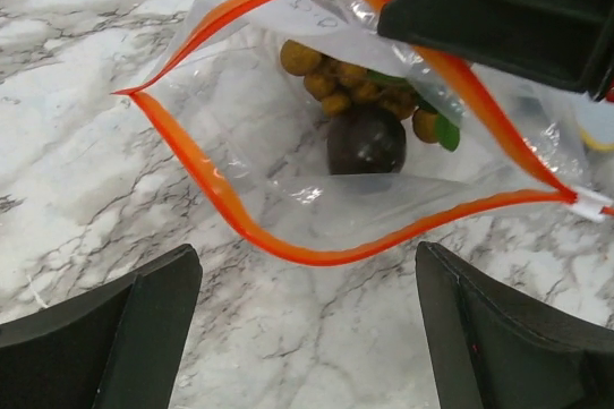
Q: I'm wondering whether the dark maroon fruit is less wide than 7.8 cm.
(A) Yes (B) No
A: A
